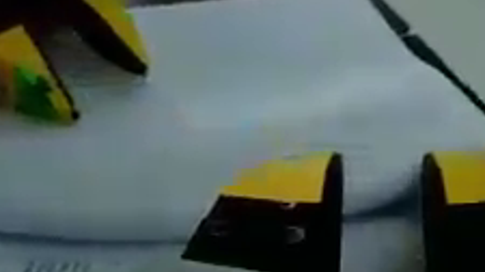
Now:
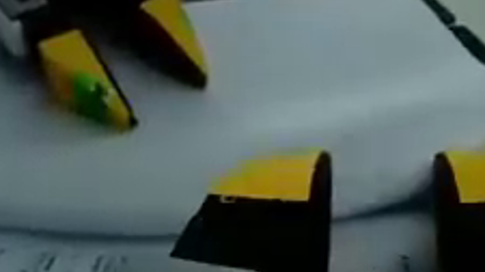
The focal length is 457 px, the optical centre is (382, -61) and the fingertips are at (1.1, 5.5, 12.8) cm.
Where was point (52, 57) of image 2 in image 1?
out of view
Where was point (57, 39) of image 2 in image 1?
[2, 36]
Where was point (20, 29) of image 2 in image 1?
out of view
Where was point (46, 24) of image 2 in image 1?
out of view
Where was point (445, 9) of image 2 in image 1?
[399, 18]
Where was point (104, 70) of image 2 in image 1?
[48, 67]
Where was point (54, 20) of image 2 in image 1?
[0, 17]
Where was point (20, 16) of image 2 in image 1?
out of view
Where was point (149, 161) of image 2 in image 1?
[92, 161]
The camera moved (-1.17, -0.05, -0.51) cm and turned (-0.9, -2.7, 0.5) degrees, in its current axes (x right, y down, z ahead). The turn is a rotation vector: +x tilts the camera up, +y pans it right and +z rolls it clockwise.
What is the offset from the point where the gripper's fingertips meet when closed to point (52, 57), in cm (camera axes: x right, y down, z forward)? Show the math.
Same point in image 1: out of view, so can't triangulate
Depth ≈ 14.5 cm
Right of the camera ≈ -13.4 cm
Down from the camera ≈ 4.8 cm
From the fingertips = (right, down, depth) - fingertips = (-13.4, 4.8, 14.5) - (1.1, 5.5, 12.8) = (-14.5, -0.7, 1.7) cm
Between the fingers? no
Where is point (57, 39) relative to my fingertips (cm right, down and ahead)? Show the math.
Same point in image 1: (2, 36)
Lens distortion: too large to triangulate
Depth ≈ 15.2 cm
Right of the camera ≈ -13.6 cm
Down from the camera ≈ 4.2 cm
From the fingertips = (right, down, depth) - fingertips = (-13.6, 4.2, 15.2) - (1.1, 5.5, 12.8) = (-14.7, -1.3, 2.4) cm
Between the fingers? no
